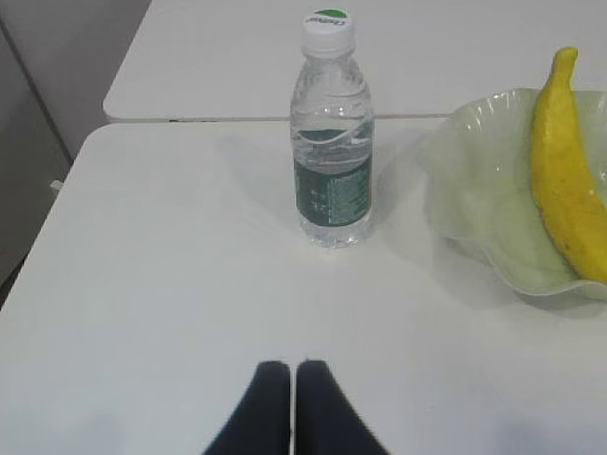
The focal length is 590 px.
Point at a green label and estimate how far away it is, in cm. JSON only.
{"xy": [330, 200], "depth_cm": 42.2}
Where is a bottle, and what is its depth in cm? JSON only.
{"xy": [333, 116], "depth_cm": 38.1}
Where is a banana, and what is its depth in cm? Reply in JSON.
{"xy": [583, 228], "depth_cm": 40.8}
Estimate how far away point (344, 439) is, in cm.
8.7
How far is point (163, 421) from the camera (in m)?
0.384
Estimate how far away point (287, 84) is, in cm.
63.0
